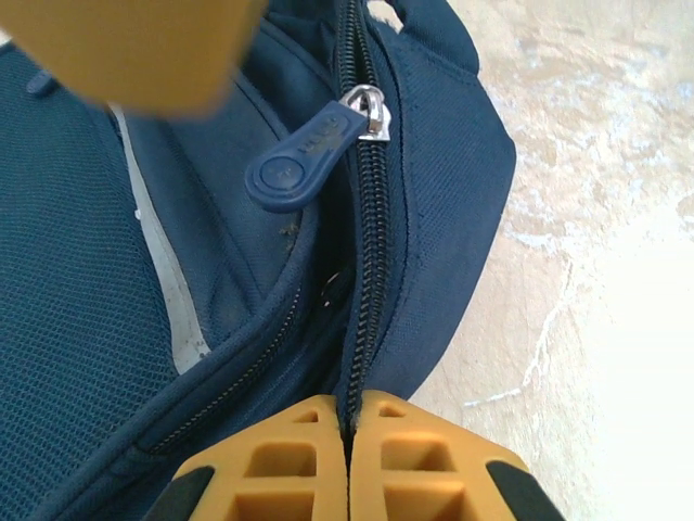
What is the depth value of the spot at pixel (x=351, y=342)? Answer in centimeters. 8.8 centimeters.
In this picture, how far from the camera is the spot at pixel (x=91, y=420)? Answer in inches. Close to 5.2 inches.
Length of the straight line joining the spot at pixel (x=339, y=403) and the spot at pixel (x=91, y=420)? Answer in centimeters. approx 9.4 centimeters
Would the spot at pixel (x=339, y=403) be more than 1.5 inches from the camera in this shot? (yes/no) Yes
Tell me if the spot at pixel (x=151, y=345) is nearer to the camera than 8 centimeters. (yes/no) No
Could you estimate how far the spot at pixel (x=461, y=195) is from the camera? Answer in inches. 5.1 inches from the camera.
